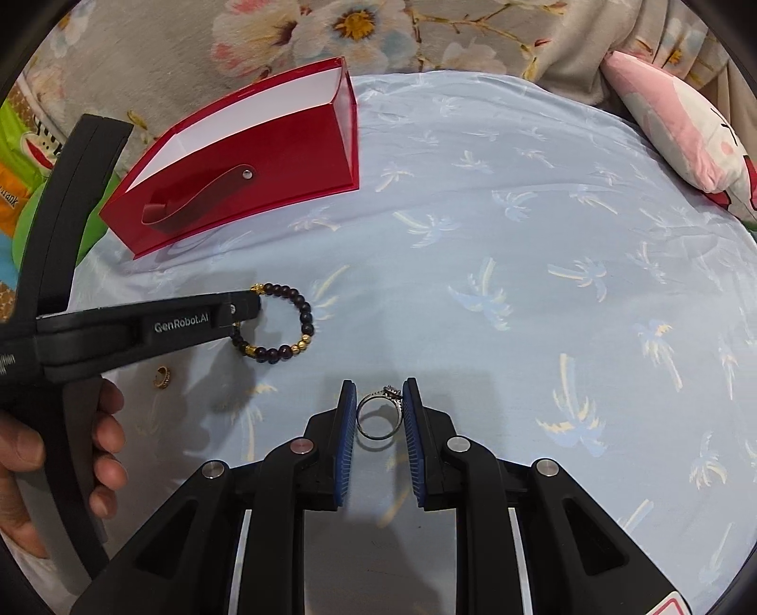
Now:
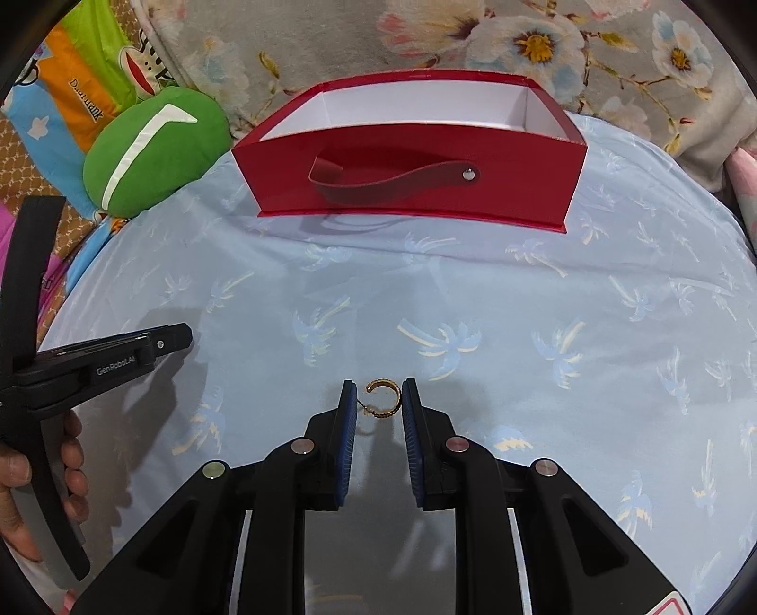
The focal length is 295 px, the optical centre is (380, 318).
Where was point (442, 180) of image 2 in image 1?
[230, 187]
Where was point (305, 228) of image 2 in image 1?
[158, 259]
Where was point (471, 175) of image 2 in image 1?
[249, 174]
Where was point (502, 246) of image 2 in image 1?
[288, 223]
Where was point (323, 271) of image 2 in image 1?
[161, 289]
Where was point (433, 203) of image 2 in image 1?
[237, 207]
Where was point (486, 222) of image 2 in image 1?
[282, 207]
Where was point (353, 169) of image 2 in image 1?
[173, 202]
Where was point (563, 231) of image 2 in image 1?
[355, 187]
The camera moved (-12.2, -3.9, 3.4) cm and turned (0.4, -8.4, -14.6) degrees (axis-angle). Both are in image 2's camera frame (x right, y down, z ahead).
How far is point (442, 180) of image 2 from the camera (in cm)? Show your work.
Match in image 1: (230, 187)
Lens distortion: too large to triangulate
Depth by eye ~ 21.7 cm
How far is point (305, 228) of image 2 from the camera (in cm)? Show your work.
Match in image 1: (158, 259)
Lens distortion: too large to triangulate
Depth by eye ~ 26.8 cm
